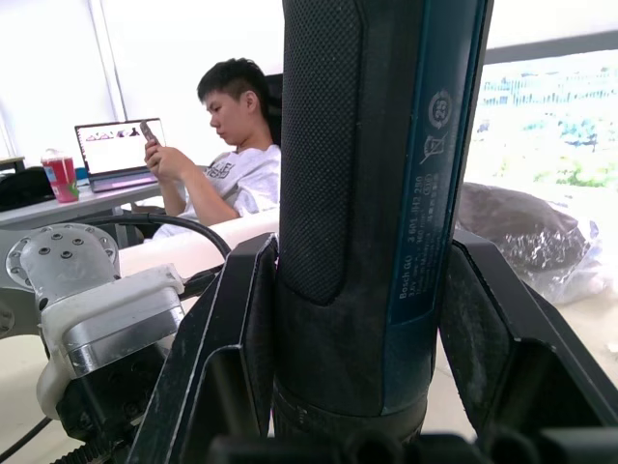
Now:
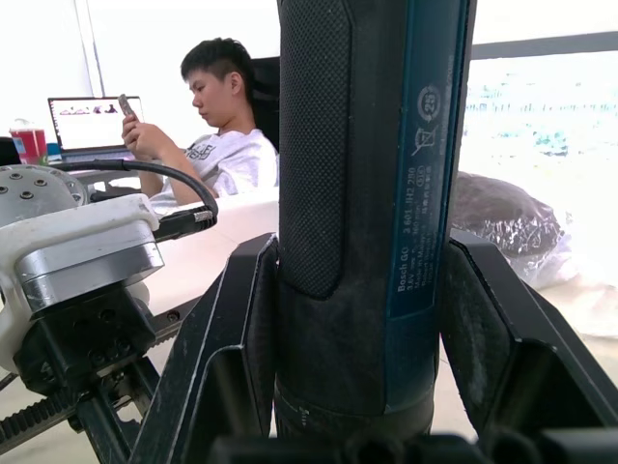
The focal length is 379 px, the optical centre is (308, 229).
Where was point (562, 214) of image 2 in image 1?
[586, 225]
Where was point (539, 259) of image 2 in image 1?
[564, 274]
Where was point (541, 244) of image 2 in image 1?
[565, 258]
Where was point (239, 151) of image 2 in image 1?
[258, 168]
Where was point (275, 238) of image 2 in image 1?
on the gripper
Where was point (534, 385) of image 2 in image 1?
on the gripper
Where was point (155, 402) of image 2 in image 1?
on the gripper
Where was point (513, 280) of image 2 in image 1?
on the gripper
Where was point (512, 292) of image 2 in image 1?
on the gripper
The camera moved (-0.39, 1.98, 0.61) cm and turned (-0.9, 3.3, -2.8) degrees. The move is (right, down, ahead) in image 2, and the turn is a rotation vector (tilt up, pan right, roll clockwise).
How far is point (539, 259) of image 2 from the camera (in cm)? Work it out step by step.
Match in image 1: (564, 274)
Lens distortion: small
With the camera's turn undone = (564, 274) rotated by (0.9, -3.3, 2.8) degrees = (531, 278)
Disparity in y = 278 − 259 = 19 px
Pixels from centre = 278 − 229 = 49 px
Depth = (focal length × move down − pixels from centre × move ahead) / disparity = (379 × 1.98 − 49 × 0.61) / 19 = (750.42 − 29.89) / 19 = 720.53 / 19 = 37.9 cm
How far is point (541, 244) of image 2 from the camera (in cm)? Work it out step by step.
Match in image 1: (565, 258)
Lens distortion: small
With the camera's turn undone = (565, 258) rotated by (0.9, -3.3, 2.8) degrees = (533, 263)
Disparity in y = 263 − 244 = 19 px
Pixels from centre = 263 − 229 = 34 px
Depth = (focal length × move down − pixels from centre × move ahead) / disparity = (379 × 1.98 − 34 × 0.61) / 19 = (750.42 − 20.74) / 19 = 729.68 / 19 = 38.4 cm
